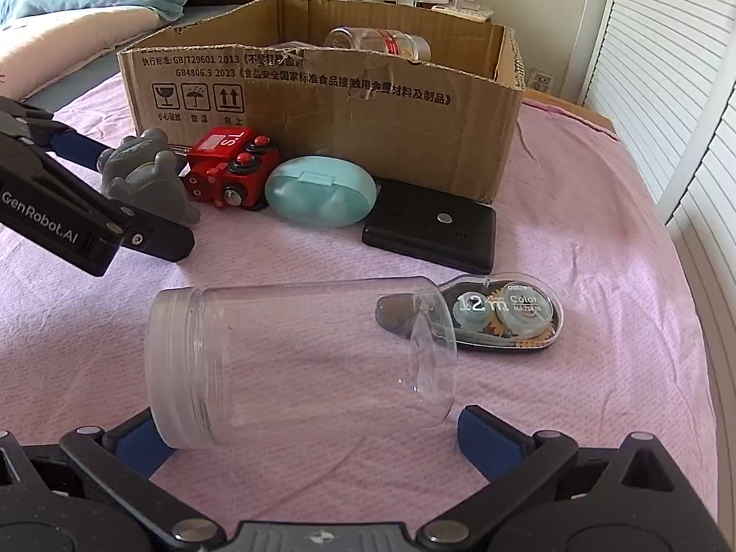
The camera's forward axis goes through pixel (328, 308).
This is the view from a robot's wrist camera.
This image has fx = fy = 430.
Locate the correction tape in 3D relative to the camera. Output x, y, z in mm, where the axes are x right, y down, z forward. (81, 2, 174)
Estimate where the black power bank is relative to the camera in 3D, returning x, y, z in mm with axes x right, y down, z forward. (56, -39, 209)
